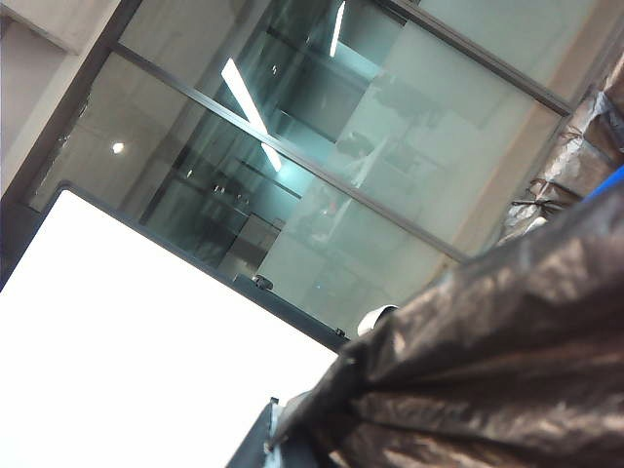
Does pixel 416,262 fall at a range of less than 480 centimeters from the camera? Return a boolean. True
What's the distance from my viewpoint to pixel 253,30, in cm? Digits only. 292.1
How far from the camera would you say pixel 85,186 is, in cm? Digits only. 287.2
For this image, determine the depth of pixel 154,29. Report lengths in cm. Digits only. 264.8
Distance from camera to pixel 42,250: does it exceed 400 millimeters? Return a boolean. True
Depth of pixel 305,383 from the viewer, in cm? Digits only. 91.9
